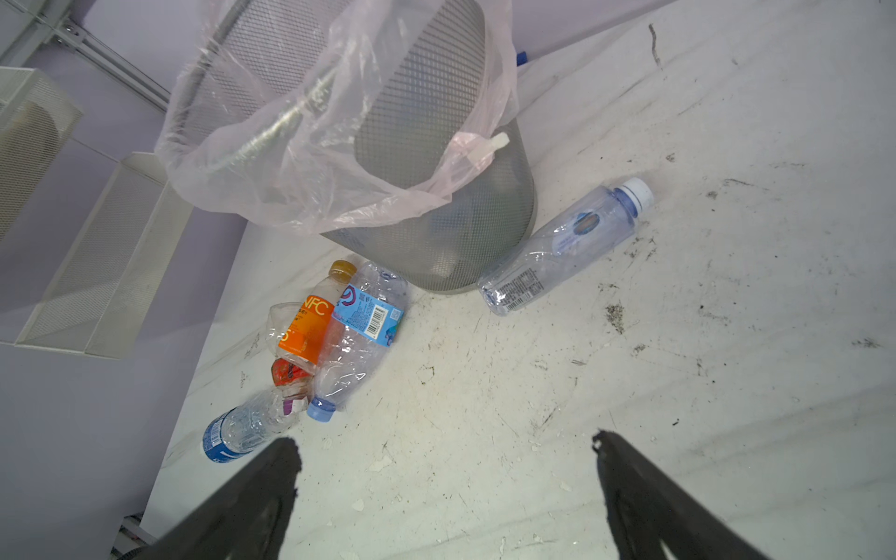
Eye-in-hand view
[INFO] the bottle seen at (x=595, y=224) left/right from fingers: 15 cm right
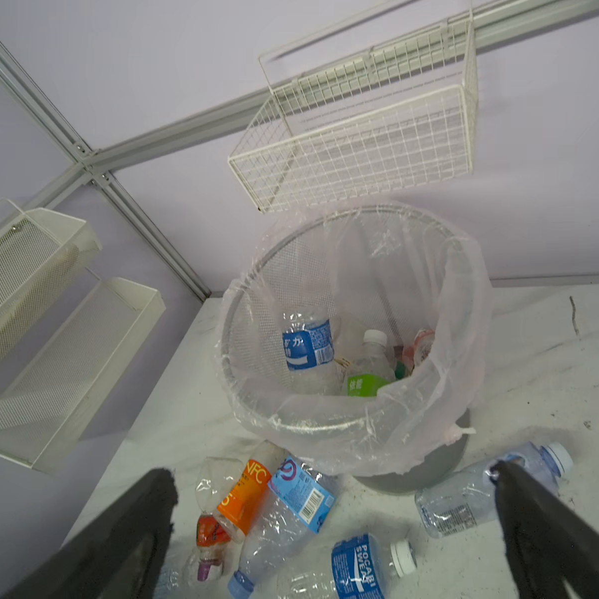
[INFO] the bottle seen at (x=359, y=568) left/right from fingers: 4 cm right
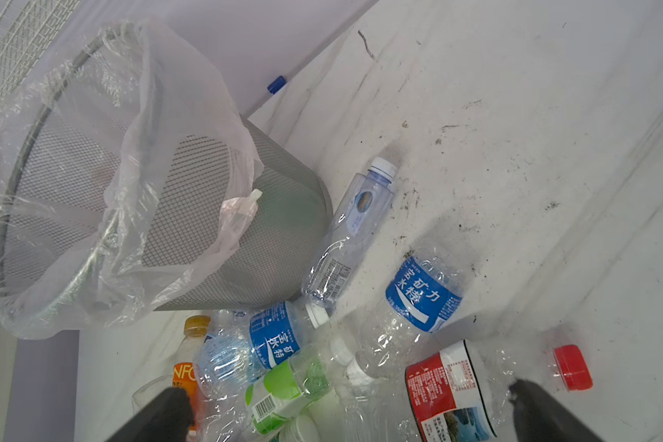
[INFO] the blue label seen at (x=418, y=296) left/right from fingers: 7 cm right
